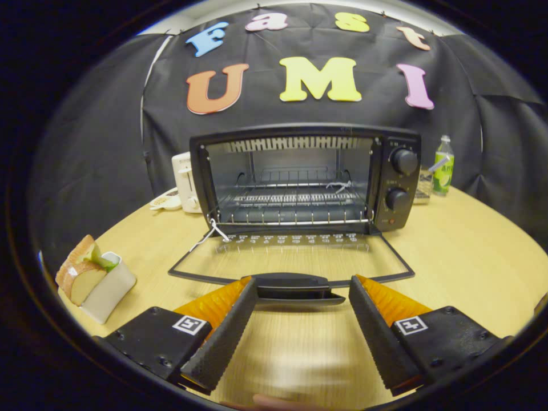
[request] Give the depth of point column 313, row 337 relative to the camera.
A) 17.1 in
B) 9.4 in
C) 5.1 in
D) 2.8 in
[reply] C
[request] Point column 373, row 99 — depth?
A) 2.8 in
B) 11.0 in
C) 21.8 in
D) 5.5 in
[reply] C
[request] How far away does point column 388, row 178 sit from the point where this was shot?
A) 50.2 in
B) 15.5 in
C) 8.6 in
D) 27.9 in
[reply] C
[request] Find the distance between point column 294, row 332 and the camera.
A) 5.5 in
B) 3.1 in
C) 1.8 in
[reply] A
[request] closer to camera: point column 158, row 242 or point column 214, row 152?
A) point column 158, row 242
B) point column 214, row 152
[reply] B
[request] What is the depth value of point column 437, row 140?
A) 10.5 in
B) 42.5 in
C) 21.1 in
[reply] C
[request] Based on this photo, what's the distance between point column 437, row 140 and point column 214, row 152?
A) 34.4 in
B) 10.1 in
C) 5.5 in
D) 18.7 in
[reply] A
